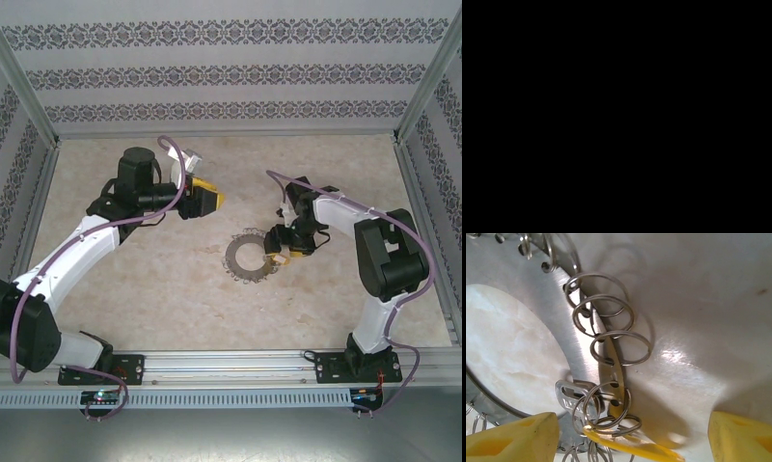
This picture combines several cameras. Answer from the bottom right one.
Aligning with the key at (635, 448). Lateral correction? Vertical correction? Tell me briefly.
Jog 0.0 in right and 0.5 in down.
